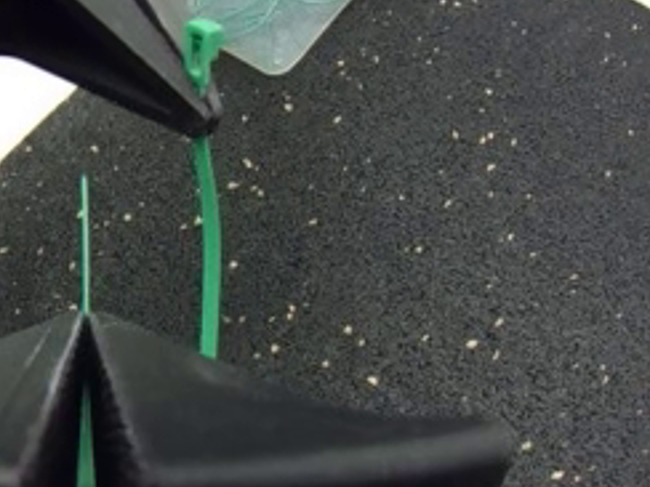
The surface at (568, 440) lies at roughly 30.7 centimeters from the camera.
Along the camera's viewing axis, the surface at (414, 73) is 41.0 centimeters out.
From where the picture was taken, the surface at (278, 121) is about 40.6 centimeters away.
